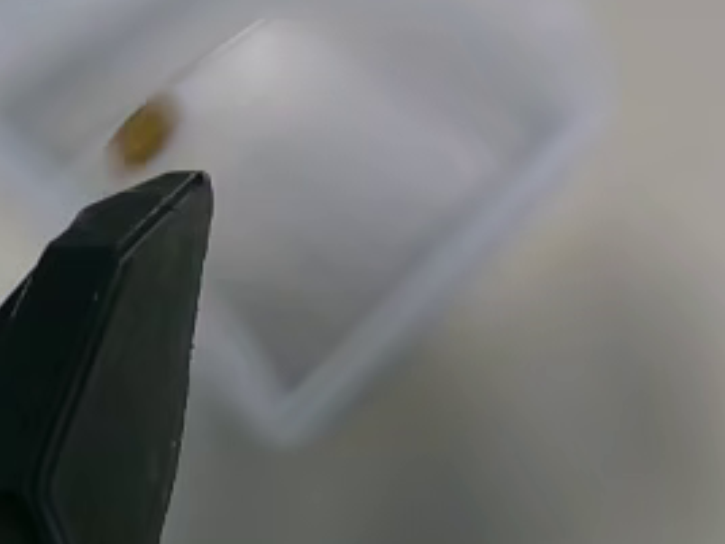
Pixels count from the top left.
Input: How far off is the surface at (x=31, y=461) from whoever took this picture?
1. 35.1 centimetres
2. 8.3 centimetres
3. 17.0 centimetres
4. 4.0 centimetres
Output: 2
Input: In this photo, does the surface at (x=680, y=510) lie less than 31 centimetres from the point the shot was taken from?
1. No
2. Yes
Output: 2
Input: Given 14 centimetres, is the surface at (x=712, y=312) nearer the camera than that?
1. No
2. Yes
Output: 1
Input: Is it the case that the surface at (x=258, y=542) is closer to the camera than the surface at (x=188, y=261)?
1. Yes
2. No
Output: 2
